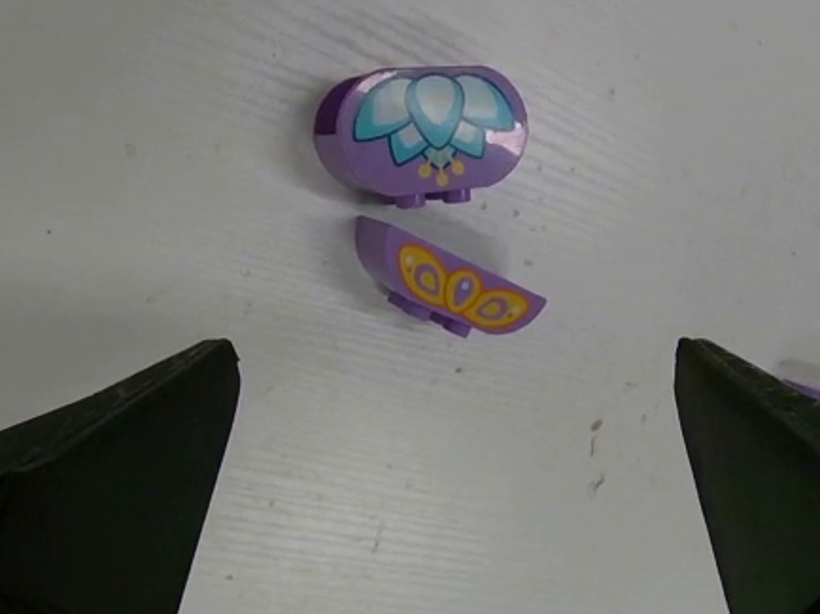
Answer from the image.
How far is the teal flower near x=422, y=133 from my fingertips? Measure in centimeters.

9.7 centimetres

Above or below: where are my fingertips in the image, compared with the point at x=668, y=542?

above

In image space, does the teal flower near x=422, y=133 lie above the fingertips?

yes

